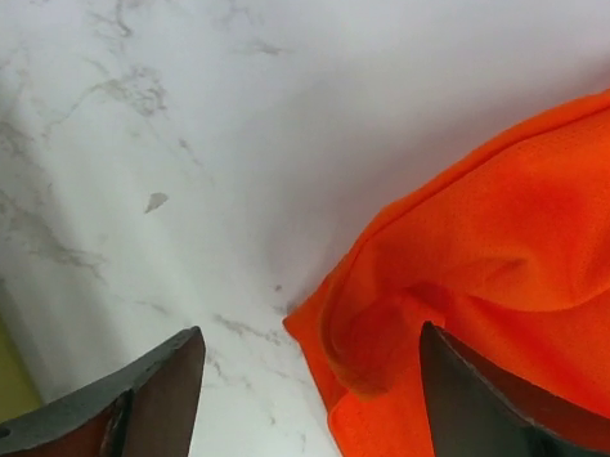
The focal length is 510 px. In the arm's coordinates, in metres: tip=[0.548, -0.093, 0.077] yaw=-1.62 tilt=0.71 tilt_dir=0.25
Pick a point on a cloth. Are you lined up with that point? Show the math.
Cloth: pixel (560, 249)
Where the gripper would land, going straight down: (336, 305)
Error right in the image ≈ 0.075 m
Error up in the image ≈ 0.023 m
Image right, in the arm's axes = (cos(yaw), sin(yaw)) = (cos(-1.62), sin(-1.62)) = (-0.049, -0.999)
Image up, in the arm's axes = (-sin(yaw), cos(yaw)) = (0.999, -0.049)
Move = error right · image right + error up · image up = 0.075 · (-0.049, -0.999) + 0.023 · (0.999, -0.049) = (0.019, -0.076) m
New position = tip + move = (0.548, -0.093) + (0.019, -0.076) = (0.567, -0.169) m
Length of the move = √(0.019² + (-0.076)²) = 0.078 m
Lined up (within 0.02 m)? 0.078 ≥ 0.02, so no
